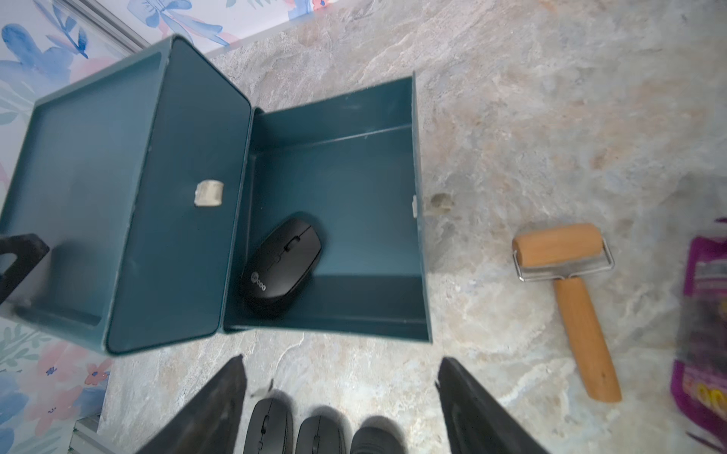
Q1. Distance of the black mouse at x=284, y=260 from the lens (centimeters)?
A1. Roughly 23.9 cm from the viewpoint.

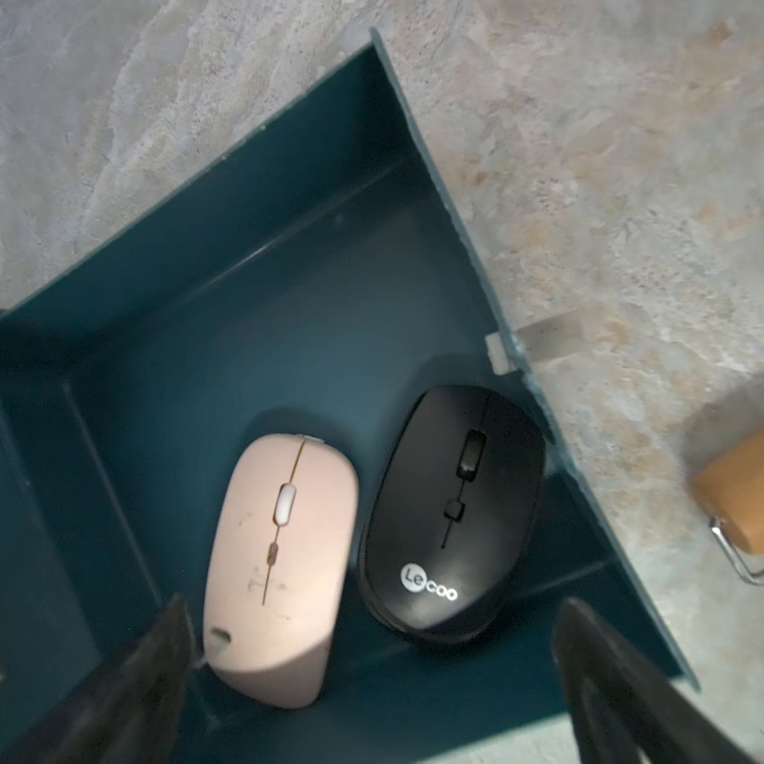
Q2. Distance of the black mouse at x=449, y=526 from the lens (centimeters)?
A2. Roughly 15.7 cm from the viewpoint.

